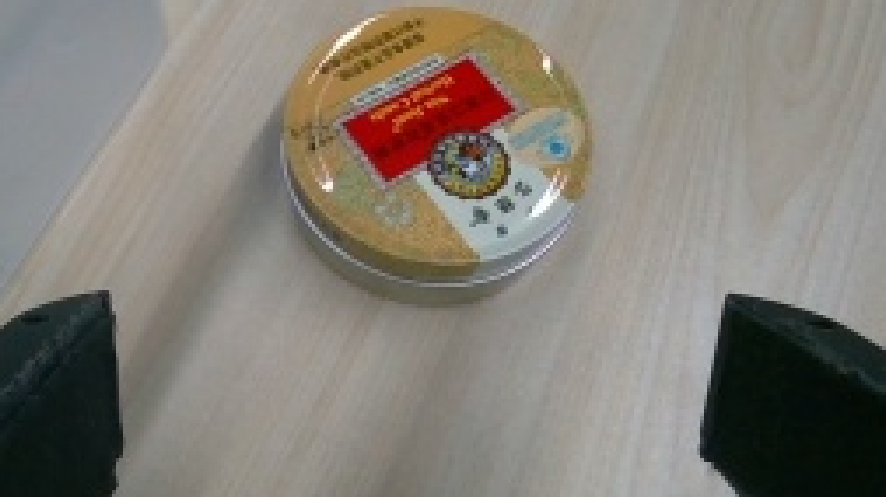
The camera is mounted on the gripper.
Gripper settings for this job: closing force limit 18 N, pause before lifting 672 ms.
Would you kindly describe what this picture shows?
A round, mostly gold herbal candy tin with a red label sits upside down to the view on a light wood-grain surface, with two dark gripper fingers at the lower corners.
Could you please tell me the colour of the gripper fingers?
Black or very dark
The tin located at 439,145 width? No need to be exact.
Approximately 68 millimetres.
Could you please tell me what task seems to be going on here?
The gripper seems to be getting ready to pick up a round candy tin.
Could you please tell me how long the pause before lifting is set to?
The pause before lifting is set to 672 ms.
